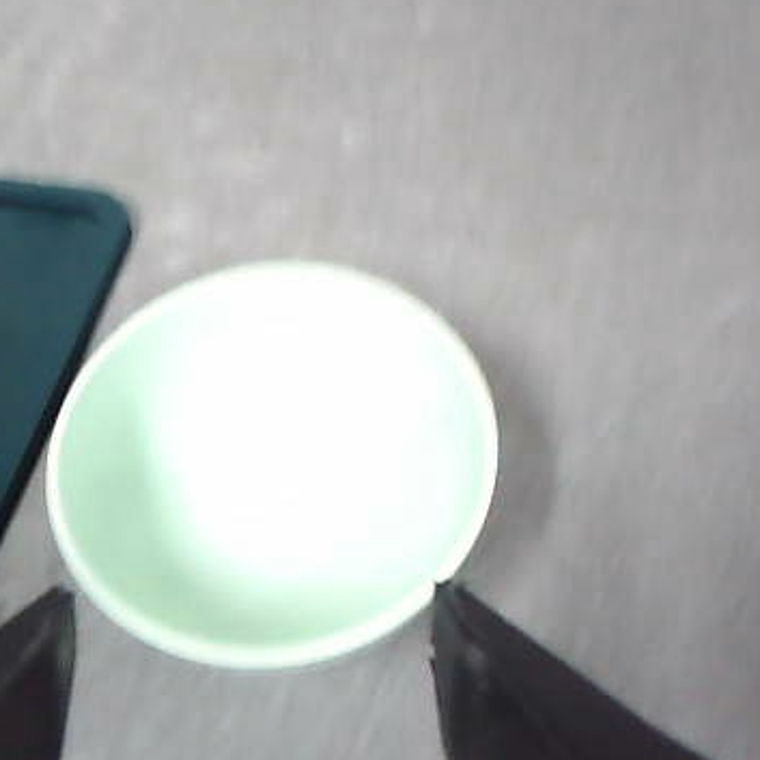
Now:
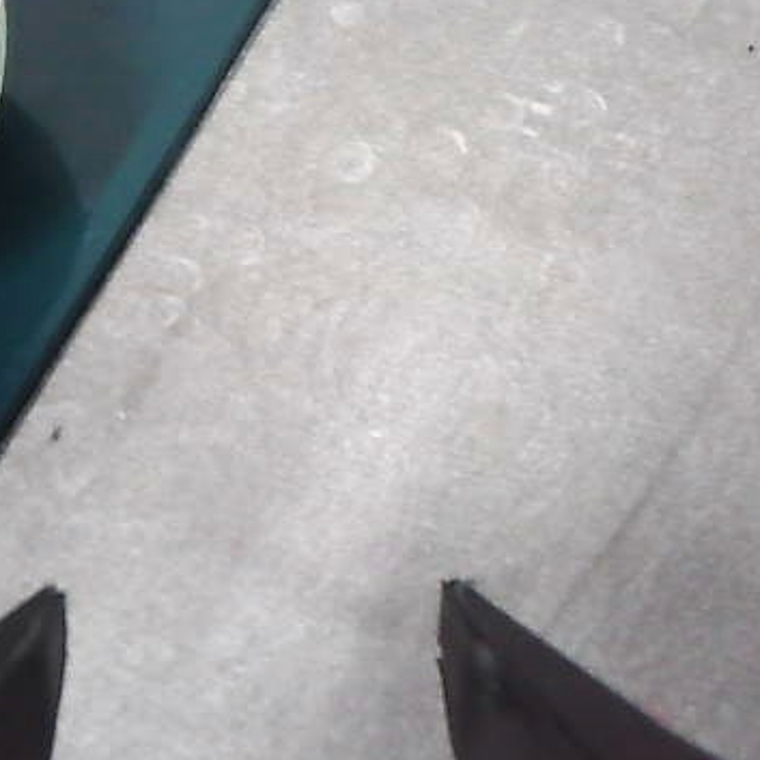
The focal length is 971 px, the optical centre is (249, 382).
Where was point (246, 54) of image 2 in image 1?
[108, 306]
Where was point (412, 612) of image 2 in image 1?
[273, 697]
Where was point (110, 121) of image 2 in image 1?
[11, 376]
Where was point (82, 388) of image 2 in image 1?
[11, 578]
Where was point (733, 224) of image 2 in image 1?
[474, 362]
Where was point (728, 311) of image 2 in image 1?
hidden
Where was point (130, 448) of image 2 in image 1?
hidden
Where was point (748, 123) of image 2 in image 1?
[476, 286]
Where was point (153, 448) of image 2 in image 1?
hidden
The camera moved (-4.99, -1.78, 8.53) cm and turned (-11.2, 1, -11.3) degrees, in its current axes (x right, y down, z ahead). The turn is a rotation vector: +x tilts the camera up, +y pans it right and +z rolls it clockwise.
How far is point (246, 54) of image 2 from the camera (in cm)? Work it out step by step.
In image 1: (108, 306)
Lens distortion: small
Corrected for the turn = (108, 306) rotated by (11.2, -1, 11.3) degrees = (123, 81)
Disparity in x = 123 - 246 = -123 px
Pixels from centre = 123 - 249 = -126 px
Depth = (focal length · move right - pixels from centre · move ahead) / disparity = (971 · (-4.99) - (-126) · 8.53) / (-123) = (-4845.29 - (-1074.78)) / (-123) = -3770.51 / (-123) = 30.7 cm
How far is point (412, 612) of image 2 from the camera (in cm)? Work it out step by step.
In image 1: (273, 697)
Lens distortion: small
Corrected for the turn = (273, 697) rotated by (11.2, -1, 11.3) degrees = (214, 496)
Disparity in x = 214 - 412 = -198 px
Pixels from centre = 214 - 249 = -35 px
Depth = (focal length · move right - pixels from centre · move ahead) / disparity = (971 · (-4.99) - (-35) · 8.53) / (-198) = (-4845.29 - (-298.55)) / (-198) = -4546.74 / (-198) = 23.0 cm
